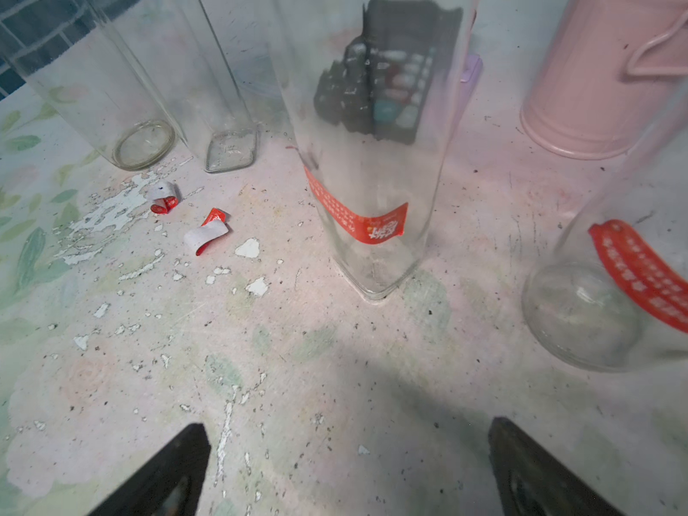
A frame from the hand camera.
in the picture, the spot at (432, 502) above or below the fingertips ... Below
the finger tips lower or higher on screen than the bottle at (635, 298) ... Lower
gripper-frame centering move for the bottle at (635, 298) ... 5.0 in to the right, 0.8 in up
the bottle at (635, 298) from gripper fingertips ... 5.3 in
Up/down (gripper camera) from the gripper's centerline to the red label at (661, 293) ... Up
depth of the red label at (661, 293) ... 4.5 in
